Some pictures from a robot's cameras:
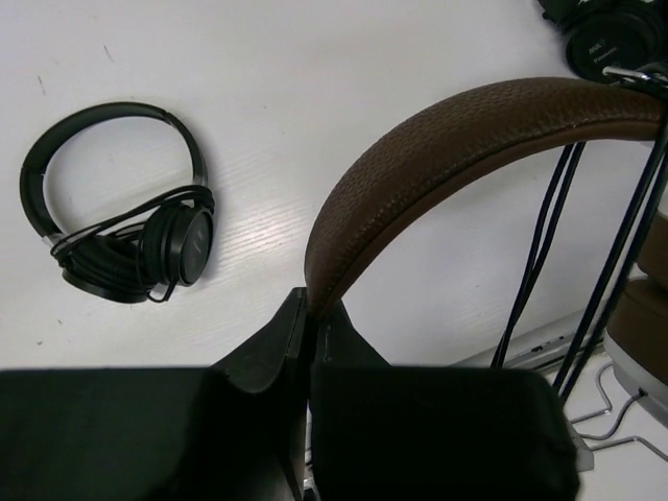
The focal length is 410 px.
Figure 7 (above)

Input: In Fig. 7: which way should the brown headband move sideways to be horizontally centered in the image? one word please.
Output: Left
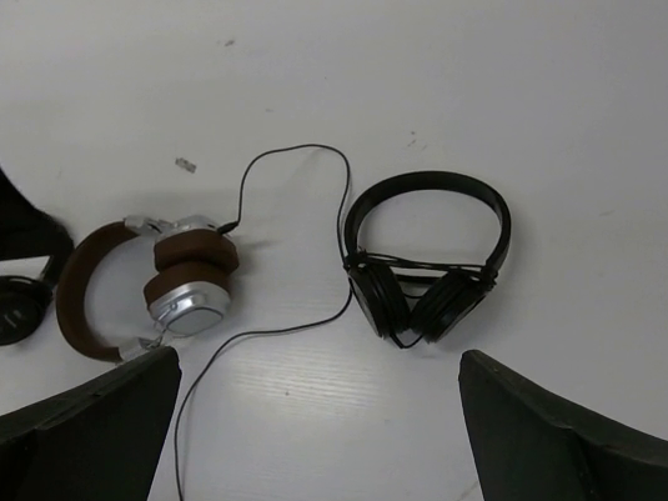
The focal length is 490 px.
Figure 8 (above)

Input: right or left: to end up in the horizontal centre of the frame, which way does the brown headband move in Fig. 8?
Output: Right
